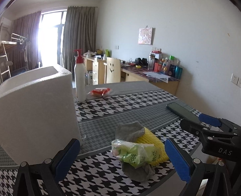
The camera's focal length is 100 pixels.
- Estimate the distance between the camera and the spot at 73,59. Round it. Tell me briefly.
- The camera is 292 centimeters from the spot at 73,59.
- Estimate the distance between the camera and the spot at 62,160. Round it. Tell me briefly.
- The camera is 6 centimeters from the spot at 62,160.
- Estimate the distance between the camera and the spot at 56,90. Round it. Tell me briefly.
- The camera is 12 centimeters from the spot at 56,90.
